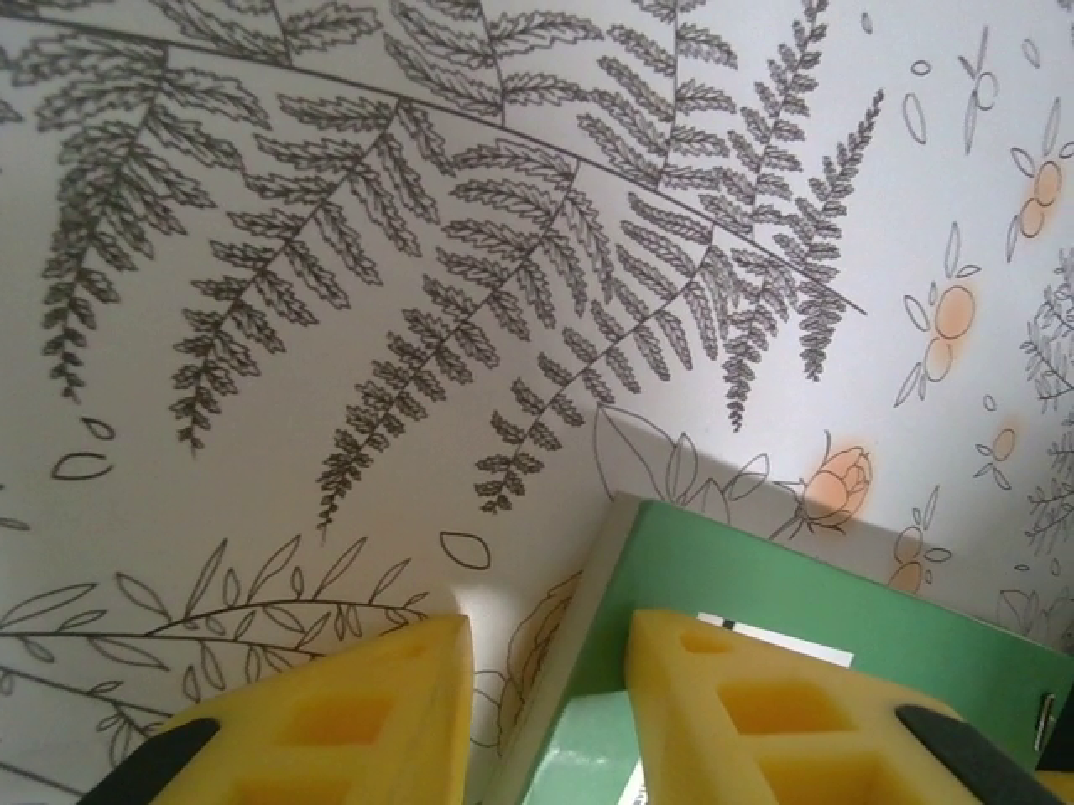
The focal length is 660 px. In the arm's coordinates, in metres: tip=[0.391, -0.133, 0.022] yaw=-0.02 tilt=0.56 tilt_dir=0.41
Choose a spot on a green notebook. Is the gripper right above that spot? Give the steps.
Green notebook: at (662, 557)
Spot straight below the gripper: (555, 642)
Error right in the picture ≈ 0.015 m
Error up in the picture ≈ 0.011 m
Picture right, in the arm's axes = (cos(yaw), sin(yaw)) = (cos(-0.02), sin(-0.02)) = (1.000, -0.020)
Picture up, in the arm's axes = (-sin(yaw), cos(yaw)) = (0.020, 1.000)
Move = error right × picture right + error up × picture up = 0.015 × (1.000, -0.020) + 0.011 × (0.020, 1.000) = (0.015, 0.011) m
Target = tip + move = (0.391, -0.133) + (0.015, 0.011) = (0.406, -0.122) m
Length of the move = √(0.015² + 0.011²) = 0.019 m
Lined up (within 0.02 m)? 0.019 < 0.02, so yes
